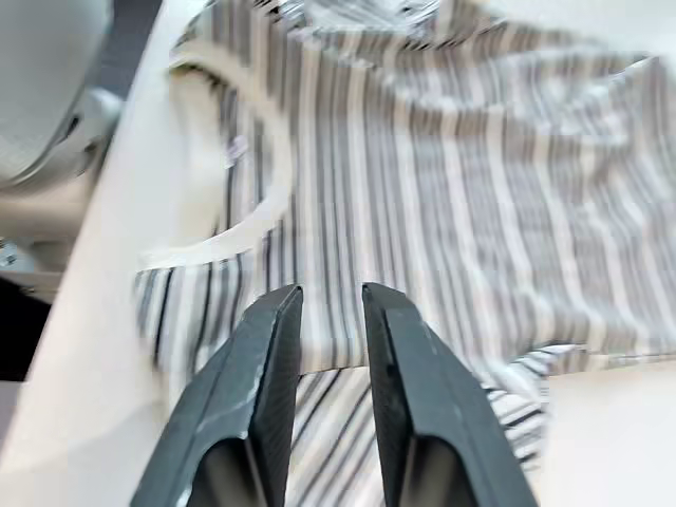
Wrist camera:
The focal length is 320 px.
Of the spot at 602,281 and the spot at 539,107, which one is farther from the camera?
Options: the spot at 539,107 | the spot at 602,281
the spot at 539,107
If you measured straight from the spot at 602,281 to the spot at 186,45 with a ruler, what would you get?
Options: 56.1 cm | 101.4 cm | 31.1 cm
31.1 cm
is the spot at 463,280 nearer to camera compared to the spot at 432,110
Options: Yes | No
Yes
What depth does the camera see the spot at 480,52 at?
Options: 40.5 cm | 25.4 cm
25.4 cm
